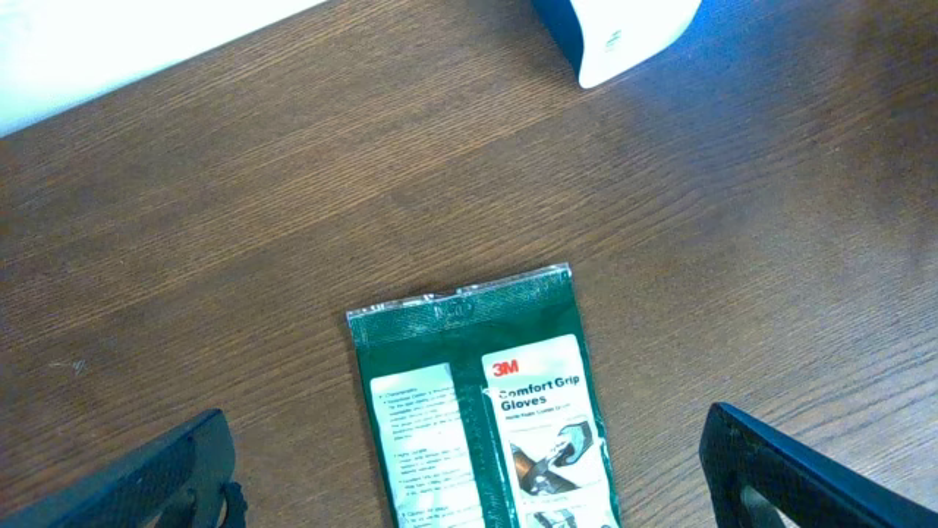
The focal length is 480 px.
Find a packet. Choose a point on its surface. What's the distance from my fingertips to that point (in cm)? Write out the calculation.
Where the fingertips would meet: pixel (465, 433), depth ≈ 9.5 cm
Packet: pixel (487, 420), depth ≈ 28.5 cm
Forward = object depth − fingertip depth = 28.5 − 9.5 = 19.0 cm
Right of the fingertips ≈ 1.1 cm
Down from the fingertips ≈ 5.9 cm
Distance = √(forward² + right² + down²) = √(19.0² + 1.1² + 5.9²) = 19.9 cm
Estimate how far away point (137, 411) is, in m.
0.301
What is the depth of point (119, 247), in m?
0.317
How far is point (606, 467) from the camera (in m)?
0.286
